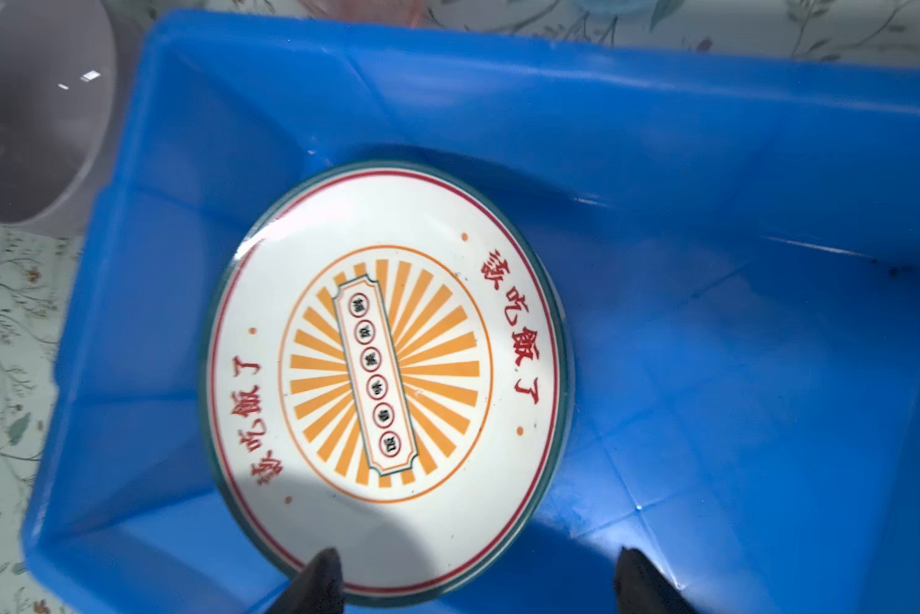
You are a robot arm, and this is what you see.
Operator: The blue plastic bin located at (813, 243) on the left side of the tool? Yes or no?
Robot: No.
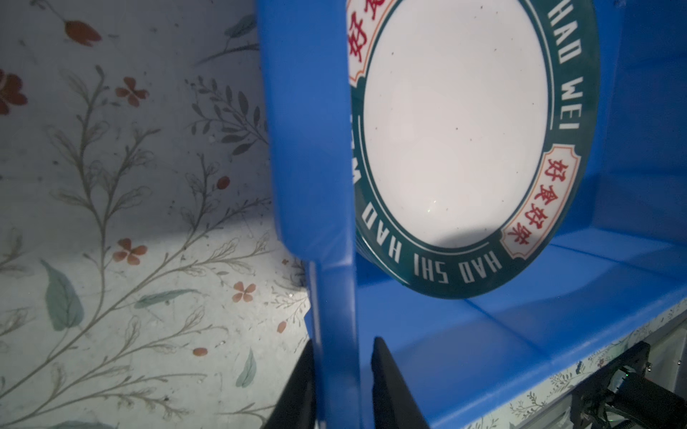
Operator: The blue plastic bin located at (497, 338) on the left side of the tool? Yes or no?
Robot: No.
